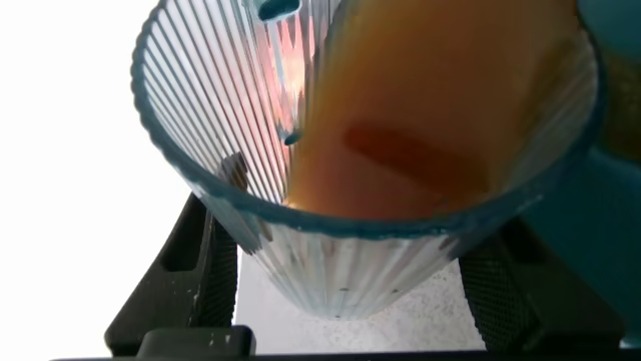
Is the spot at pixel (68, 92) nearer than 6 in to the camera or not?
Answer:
No.
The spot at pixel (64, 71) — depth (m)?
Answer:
0.295 m.
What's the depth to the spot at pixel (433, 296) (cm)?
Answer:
28.0 cm.
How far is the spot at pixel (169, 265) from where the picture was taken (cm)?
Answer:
7.9 cm.
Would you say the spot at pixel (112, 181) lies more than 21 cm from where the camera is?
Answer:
Yes.
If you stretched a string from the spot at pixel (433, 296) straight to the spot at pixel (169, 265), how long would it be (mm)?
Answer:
257 mm.
